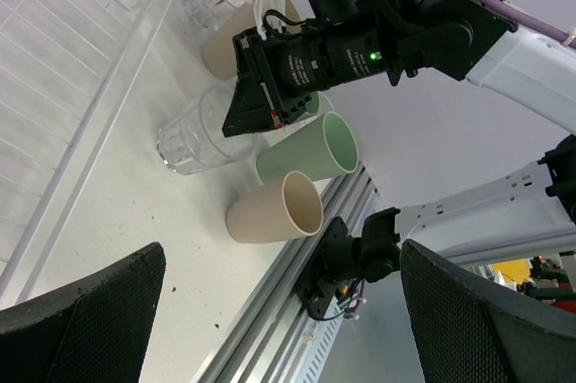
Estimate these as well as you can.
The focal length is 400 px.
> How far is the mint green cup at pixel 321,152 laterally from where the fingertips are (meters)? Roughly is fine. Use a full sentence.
Laterally, the mint green cup at pixel 321,152 lies away from the gripper tips by 0.05 metres right.
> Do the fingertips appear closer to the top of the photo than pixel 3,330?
Yes.
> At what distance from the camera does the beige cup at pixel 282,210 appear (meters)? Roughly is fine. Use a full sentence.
Judging by eye, the beige cup at pixel 282,210 is 0.43 metres from the camera.
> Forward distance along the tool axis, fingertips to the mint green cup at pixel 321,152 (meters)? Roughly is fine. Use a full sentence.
The along-axis distance from the fingertips to the mint green cup at pixel 321,152 works out to 0.29 metres.
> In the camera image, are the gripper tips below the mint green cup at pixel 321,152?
Yes.
